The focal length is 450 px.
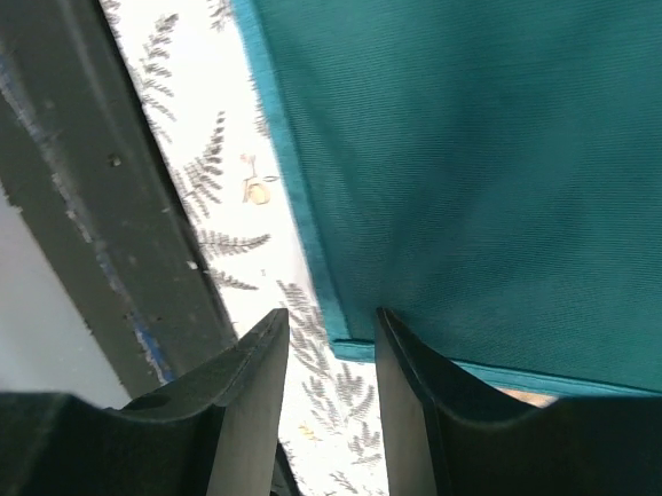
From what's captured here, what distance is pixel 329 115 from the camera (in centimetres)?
12.2

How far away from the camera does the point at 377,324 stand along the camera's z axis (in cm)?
13.6

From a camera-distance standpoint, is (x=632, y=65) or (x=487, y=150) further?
(x=487, y=150)

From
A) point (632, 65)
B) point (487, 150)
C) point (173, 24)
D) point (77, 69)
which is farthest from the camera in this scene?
point (77, 69)

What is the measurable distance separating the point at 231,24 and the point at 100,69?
0.063 m

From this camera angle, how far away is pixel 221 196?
0.519 feet

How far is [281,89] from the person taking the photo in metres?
0.124

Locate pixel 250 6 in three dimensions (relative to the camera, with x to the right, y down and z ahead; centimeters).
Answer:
(-2.1, -6.2, 11.6)

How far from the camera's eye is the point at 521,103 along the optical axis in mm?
97

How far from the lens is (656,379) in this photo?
0.376 ft

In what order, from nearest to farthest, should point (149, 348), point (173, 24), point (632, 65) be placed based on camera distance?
point (632, 65), point (173, 24), point (149, 348)

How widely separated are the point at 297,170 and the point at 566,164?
2.85 inches

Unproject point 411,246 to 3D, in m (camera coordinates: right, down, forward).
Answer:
(0.023, 0.000, 0.131)

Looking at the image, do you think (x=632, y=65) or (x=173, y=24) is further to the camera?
(x=173, y=24)

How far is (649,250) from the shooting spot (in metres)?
0.100

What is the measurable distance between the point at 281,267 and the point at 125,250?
0.090 meters

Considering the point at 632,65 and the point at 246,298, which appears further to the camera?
the point at 246,298

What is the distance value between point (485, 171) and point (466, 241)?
0.021 meters

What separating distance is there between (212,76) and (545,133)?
9.3cm

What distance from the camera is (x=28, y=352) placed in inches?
14.65

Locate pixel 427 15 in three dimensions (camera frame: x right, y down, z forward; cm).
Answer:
(2.1, -5.0, 9.7)

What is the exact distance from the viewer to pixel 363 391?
0.583ft

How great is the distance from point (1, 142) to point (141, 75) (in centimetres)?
11.2
